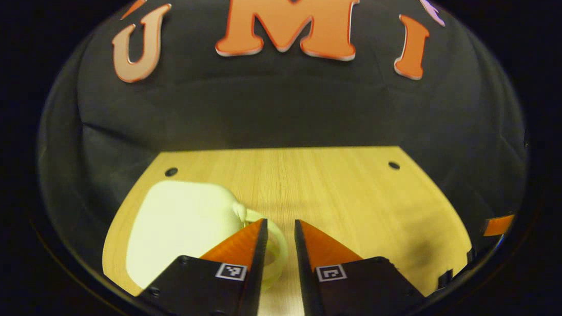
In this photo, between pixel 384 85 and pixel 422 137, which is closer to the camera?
pixel 384 85

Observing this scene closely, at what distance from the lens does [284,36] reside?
26.5 centimetres

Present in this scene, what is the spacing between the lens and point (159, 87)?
0.329 m

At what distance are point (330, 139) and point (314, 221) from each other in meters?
0.301

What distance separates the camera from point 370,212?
286 millimetres

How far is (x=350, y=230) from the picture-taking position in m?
0.258

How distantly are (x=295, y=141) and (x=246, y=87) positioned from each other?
0.229m

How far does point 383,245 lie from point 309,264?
0.259 m

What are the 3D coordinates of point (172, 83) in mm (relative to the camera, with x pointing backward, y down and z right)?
(-330, -227, -295)

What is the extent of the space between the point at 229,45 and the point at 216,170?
36.7 centimetres

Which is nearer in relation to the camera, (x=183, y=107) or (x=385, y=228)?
(x=385, y=228)

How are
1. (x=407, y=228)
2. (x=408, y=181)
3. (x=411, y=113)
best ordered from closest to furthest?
(x=407, y=228), (x=408, y=181), (x=411, y=113)

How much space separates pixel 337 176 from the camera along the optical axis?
0.378 metres

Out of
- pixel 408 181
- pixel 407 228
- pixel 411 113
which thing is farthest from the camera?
pixel 411 113

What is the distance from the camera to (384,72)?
0.338 meters

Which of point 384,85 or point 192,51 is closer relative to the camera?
point 192,51

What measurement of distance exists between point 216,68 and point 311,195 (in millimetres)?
404

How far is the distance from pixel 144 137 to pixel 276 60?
1.831 feet

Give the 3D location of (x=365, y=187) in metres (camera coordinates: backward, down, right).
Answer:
(-0.342, 0.079, 0.197)

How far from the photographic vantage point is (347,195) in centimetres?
32.8

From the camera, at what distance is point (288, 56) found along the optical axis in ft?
1.026

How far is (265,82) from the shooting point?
36.1 centimetres

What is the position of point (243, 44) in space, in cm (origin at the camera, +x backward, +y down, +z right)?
(-27.8, -28.8, -8.5)
